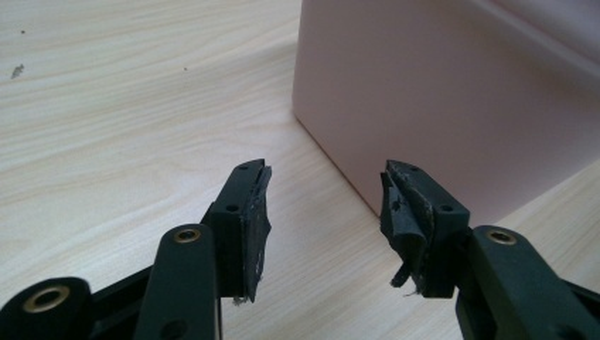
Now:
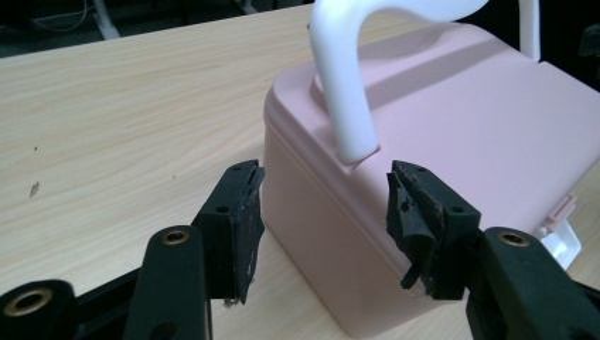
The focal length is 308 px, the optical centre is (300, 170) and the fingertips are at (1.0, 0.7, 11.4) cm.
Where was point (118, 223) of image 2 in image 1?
[115, 111]
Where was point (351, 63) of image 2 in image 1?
out of view
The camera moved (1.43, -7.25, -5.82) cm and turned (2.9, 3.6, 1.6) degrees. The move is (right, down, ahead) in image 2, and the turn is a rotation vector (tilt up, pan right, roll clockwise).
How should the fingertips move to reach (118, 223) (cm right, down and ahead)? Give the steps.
Match in image 1: (115, 111)
Lens distortion: small
With the camera's turn undone = (115, 111) rotated by (-2.9, -3.6, -1.6) degrees = (88, 131)
Parallax in y = 131 - 223 = -92 px
Pixels from centre = 131 - 170 = -39 px
Depth = (focal length · move down - pixels from centre · move ahead) / parallax = (308 · (-7.25) - (-39) · (-5.82)) / (-92) = (-2233 - 226.98) / (-92) = -2459.98 / (-92) = 26.7 cm
Right of the camera = (x - centre x) · depth / focal length = (118 - 300) · 26.7 / 308 = -15.8 cm
Down from the camera = (y - centre y) · depth / focal length = (223 - 170) · 26.7 / 308 = 4.6 cm
From the fingertips = (right, down, depth) - fingertips = (-15.8, 4.6, 26.7) - (1.0, 0.7, 11.4) = (-16.8, 3.9, 15.3) cm
Between the fingers? no
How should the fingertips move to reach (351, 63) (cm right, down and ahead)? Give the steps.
Match in image 1: out of view, so can't triangulate
Depth by eye ≈ 13.2 cm
Right of the camera = (x - centre x) · depth / focal length = (351 - 300) · 13.2 / 308 = 2.2 cm
Down from the camera = (y - centre y) · depth / focal length = (63 - 170) · 13.2 / 308 = -4.6 cm
From the fingertips = (right, down, depth) - fingertips = (2.2, -4.6, 13.2) - (1.0, 0.7, 11.4) = (1.2, -5.3, 1.8) cm
Between the fingers? no
